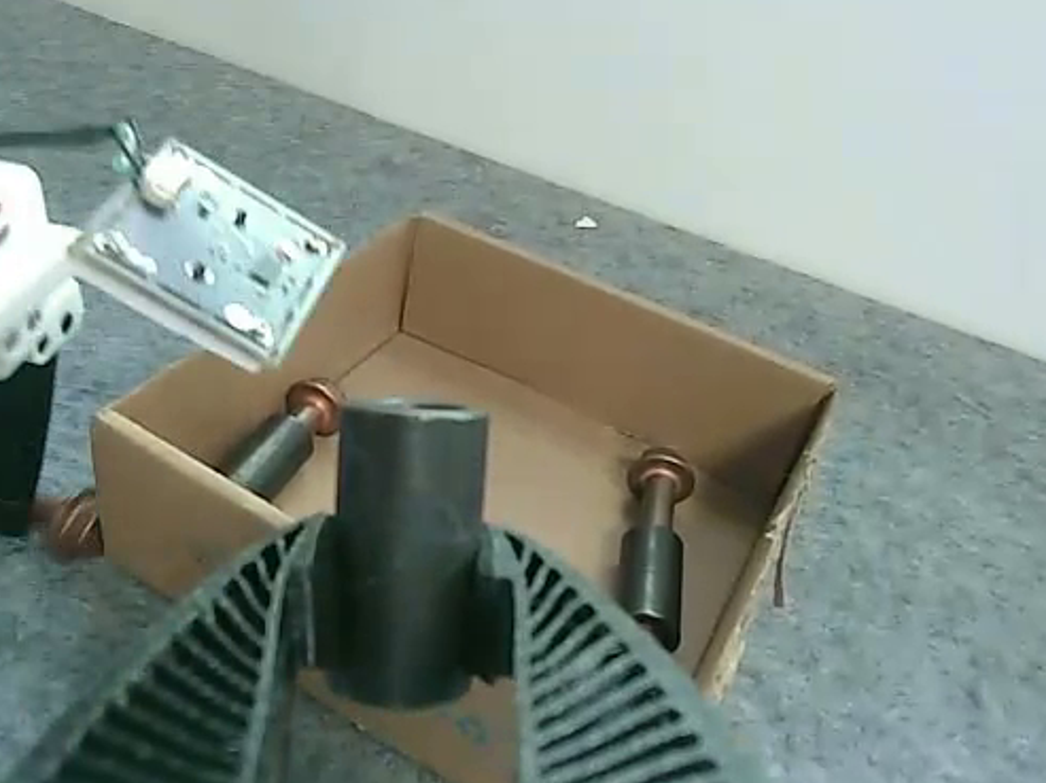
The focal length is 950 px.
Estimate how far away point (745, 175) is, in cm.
45.3
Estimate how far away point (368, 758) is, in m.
0.23
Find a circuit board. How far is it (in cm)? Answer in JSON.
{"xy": [206, 247], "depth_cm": 17.1}
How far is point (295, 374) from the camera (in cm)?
31.2
